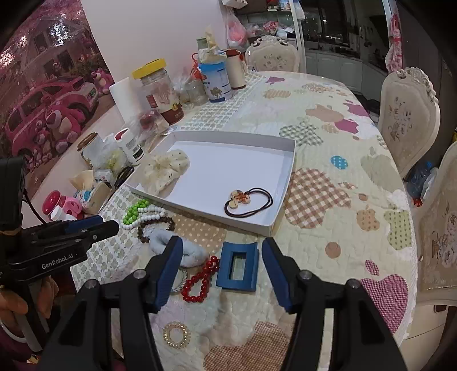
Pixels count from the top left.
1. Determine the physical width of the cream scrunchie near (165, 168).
~12.0 centimeters
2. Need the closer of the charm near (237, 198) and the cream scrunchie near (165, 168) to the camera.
The charm
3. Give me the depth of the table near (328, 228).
~22.9 centimeters
